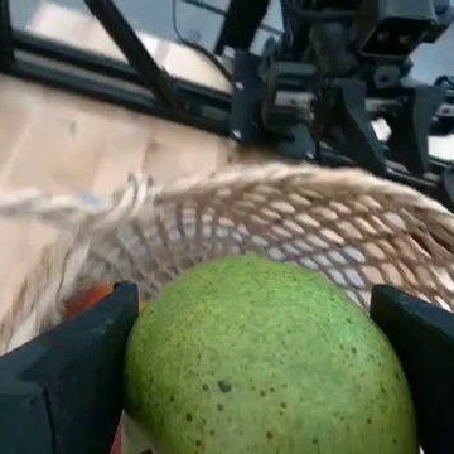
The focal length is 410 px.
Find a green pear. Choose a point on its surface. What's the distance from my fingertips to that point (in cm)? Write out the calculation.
Where the fingertips would meet: pixel (262, 299), depth ≈ 10.9 cm
Green pear: pixel (262, 347), depth ≈ 7.8 cm
Ahead = object depth - fingertip depth = 7.8 - 10.9 = -3.1 cm
Right of the fingertips ≈ -0.3 cm
Down from the fingertips ≈ 0.4 cm
Total distance = sqrt(ahead^2 + right^2 + down^2) = sqrt((-3.1)^2 + (-0.3)^2 + 0.4^2) = 3.1 cm
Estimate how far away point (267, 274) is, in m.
0.093
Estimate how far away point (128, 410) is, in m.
0.084
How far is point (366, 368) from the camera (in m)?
0.079
